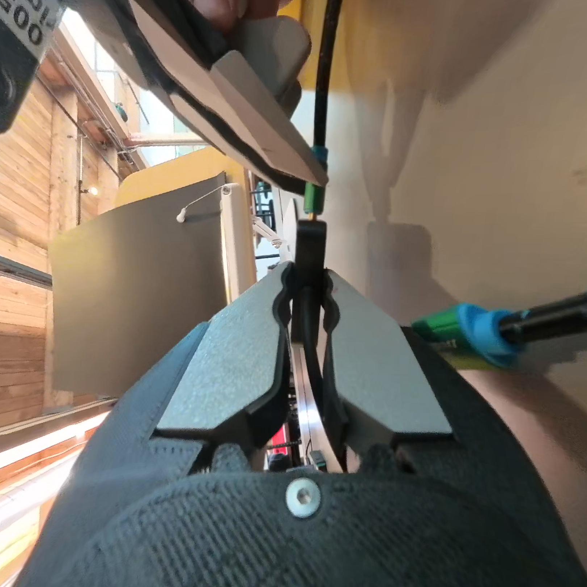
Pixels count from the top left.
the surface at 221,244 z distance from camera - 37.3cm
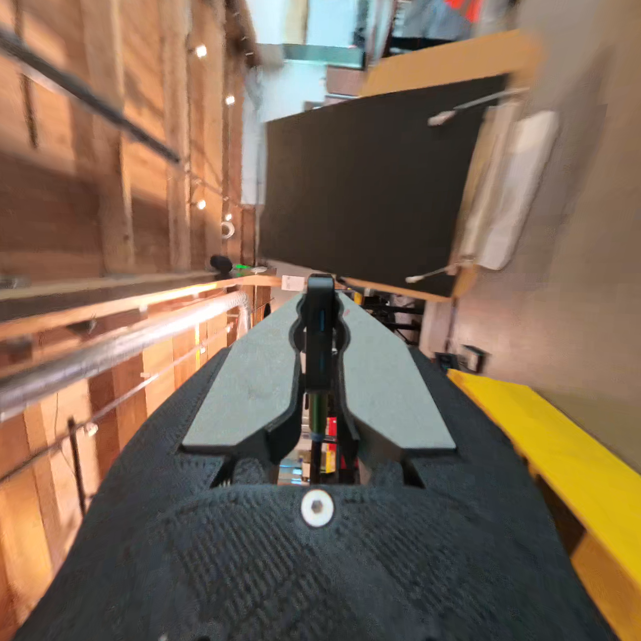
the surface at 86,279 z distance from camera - 270.2cm
